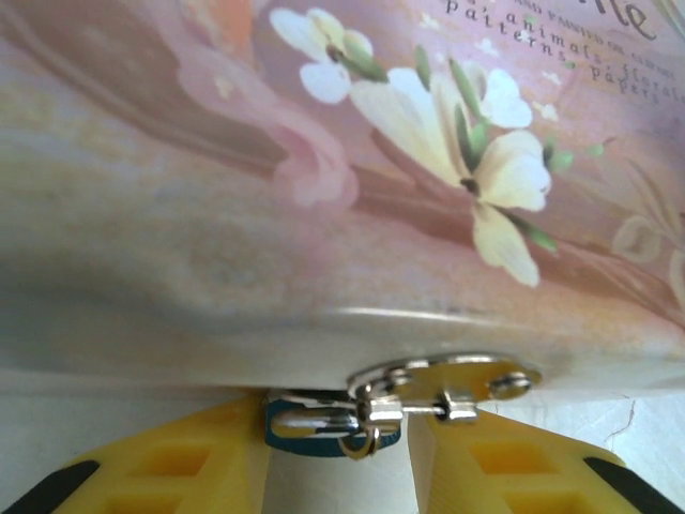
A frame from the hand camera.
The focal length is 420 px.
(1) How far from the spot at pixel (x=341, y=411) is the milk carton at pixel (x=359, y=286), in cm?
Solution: not found
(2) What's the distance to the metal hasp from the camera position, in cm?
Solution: ~6.2 cm
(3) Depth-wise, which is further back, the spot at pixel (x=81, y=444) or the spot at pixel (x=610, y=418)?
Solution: the spot at pixel (x=610, y=418)
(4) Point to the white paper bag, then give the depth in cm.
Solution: not in frame
